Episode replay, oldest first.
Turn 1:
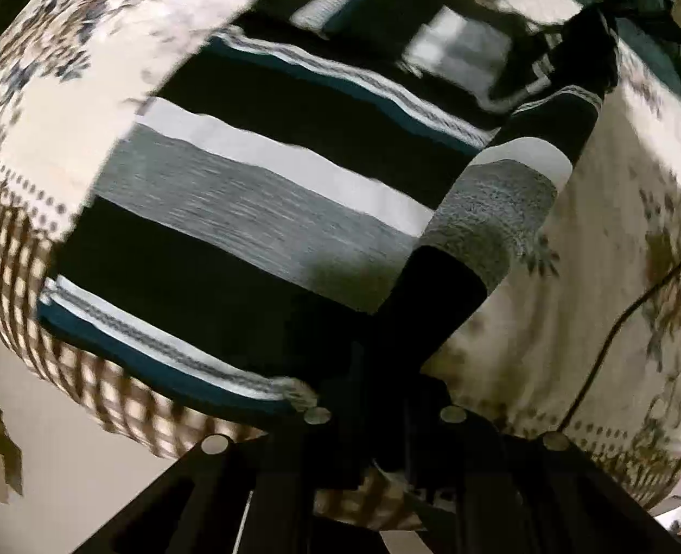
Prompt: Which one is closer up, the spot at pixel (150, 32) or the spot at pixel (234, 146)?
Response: spot at pixel (234, 146)

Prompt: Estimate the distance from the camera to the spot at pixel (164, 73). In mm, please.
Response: 263

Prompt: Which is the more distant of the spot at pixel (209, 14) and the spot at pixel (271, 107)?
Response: spot at pixel (209, 14)

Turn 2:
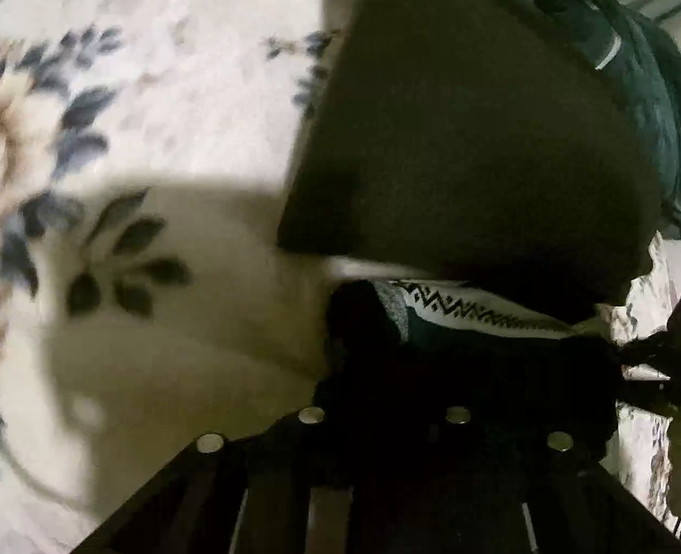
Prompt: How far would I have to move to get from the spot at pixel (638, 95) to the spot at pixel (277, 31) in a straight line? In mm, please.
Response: 617

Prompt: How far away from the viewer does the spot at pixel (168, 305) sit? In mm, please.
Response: 113

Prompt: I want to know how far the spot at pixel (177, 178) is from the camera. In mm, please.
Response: 125

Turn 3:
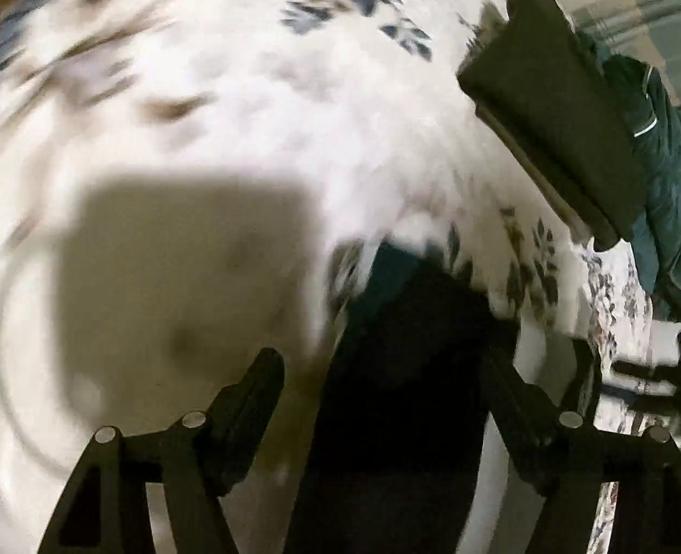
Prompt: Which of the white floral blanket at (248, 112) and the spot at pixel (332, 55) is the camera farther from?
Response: spot at pixel (332, 55)

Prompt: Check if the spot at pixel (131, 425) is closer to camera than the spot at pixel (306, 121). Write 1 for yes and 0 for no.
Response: 1

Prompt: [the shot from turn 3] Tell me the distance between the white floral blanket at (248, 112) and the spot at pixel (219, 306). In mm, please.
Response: 90

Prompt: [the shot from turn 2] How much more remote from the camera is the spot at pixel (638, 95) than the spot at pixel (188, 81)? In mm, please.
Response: 207

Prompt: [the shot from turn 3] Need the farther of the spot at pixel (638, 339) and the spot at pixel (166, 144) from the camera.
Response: spot at pixel (638, 339)

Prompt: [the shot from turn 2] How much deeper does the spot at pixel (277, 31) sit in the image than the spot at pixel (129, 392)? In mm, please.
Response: 70

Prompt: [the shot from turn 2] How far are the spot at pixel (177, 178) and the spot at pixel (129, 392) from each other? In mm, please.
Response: 87

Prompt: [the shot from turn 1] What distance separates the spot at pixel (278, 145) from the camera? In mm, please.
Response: 235

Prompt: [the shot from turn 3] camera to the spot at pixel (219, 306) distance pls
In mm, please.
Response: 130

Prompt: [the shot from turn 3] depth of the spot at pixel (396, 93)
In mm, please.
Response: 194

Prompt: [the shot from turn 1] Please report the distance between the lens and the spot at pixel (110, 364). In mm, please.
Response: 186

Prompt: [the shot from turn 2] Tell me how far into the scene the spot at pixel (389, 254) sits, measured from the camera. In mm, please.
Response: 147

